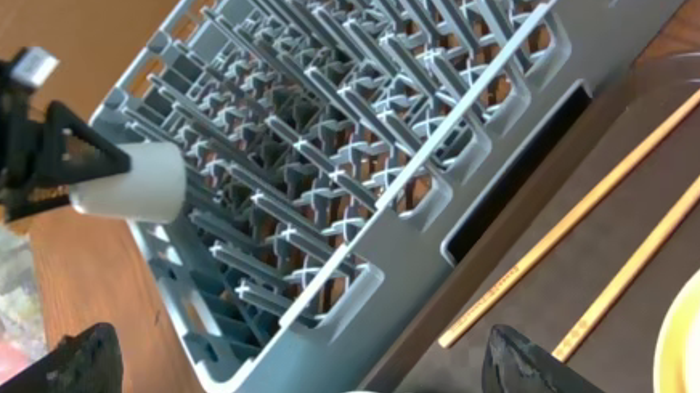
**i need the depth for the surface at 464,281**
14.5 inches

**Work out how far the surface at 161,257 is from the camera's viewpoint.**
17.8 inches

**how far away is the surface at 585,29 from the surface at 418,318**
8.6 inches

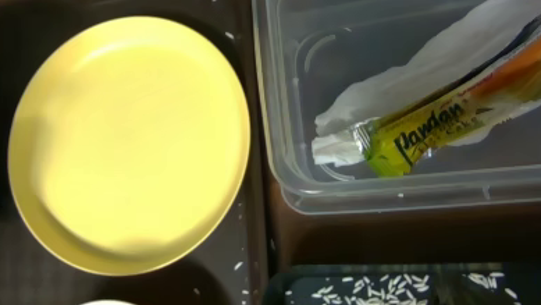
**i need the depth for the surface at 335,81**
12.2 inches

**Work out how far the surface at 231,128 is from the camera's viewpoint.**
12.2 inches

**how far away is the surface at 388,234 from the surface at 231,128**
4.7 inches

